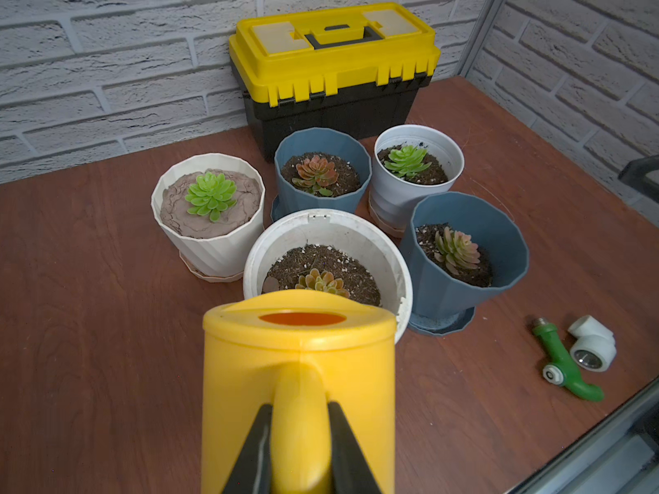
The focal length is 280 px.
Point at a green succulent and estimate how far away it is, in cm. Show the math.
Position in the image: (212, 189)
Edge pixels: (197, 214), (225, 178)
Size in the image = √((225 − 197)² + (214 − 178)²) = 46 px
True size ≈ 5.6 cm
Depth = focal length × true size / size in the image = 280 × 5.6 / 46 = 34.1 cm
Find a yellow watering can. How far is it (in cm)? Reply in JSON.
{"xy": [300, 359], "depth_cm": 8.2}
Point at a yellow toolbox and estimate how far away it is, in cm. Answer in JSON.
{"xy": [336, 69], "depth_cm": 45.7}
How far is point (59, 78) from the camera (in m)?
0.459
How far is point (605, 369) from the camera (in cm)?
36.5
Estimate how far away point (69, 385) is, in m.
0.346
